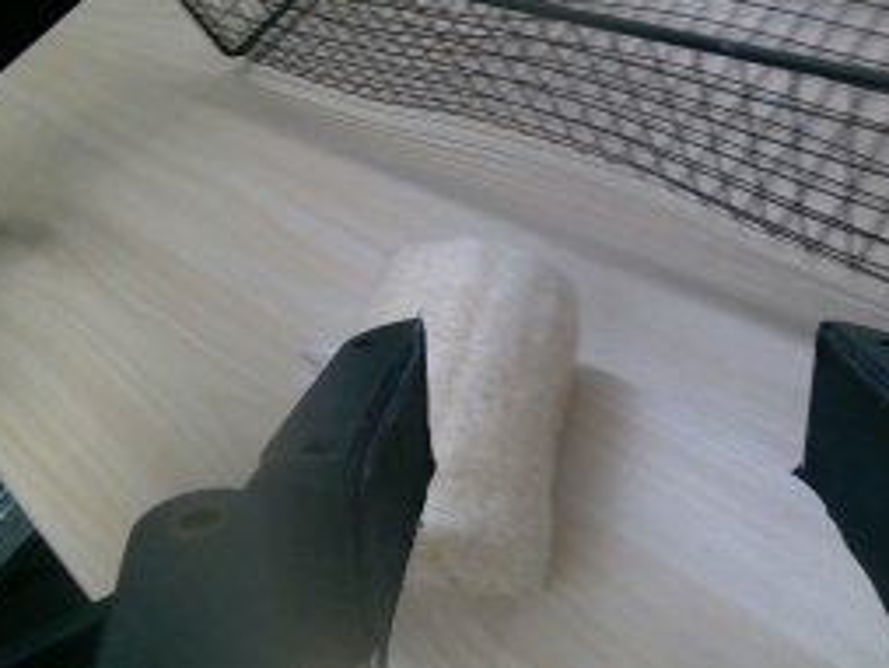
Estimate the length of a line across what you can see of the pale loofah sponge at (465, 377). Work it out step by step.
Actual span ≈ 8.4 cm
Endpoints: (443, 585), (481, 241)
Apparent span = √((481 - 443)² + (585 - 241)²) = 346 px
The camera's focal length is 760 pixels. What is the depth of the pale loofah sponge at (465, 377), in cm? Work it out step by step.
Distance = focal length × actual span / apparent span = 760 × 8.4 / 346 = 18.5 cm
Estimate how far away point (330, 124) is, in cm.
34.0
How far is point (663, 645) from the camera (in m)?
0.181
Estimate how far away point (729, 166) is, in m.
0.252
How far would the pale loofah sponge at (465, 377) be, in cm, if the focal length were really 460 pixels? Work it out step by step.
Distance = focal length × actual span / apparent span = 460 × 8.4 / 346 = 11.2 cm
